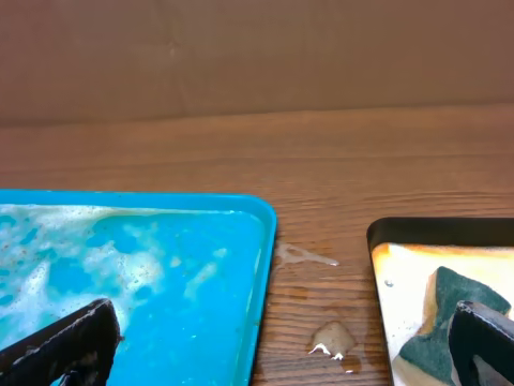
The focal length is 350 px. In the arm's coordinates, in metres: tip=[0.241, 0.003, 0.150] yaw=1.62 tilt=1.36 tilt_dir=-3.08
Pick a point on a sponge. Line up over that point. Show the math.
Sponge: pixel (446, 306)
Going straight down, the gripper lands: below the picture
Error right in the picture ≈ 0.112 m
Error up in the picture ≈ 0.099 m
Picture right, in the arm's axes = (cos(yaw), sin(yaw)) = (cos(1.62), sin(1.62)) = (-0.049, 0.999)
Picture up, in the arm's axes = (-sin(yaw), cos(yaw)) = (-0.999, -0.049)
Move = error right × picture right + error up × picture up = 0.112 × (-0.049, 0.999) + 0.099 × (-0.999, -0.049) = (-0.104, 0.107) m
New position = tip + move = (0.241, 0.003) + (-0.104, 0.107) = (0.137, 0.110) m
Length of the move = √((-0.104)² + 0.107²) = 0.149 m
Lined up to begin with (within 0.02 m)? 0.149 ≥ 0.02, so no
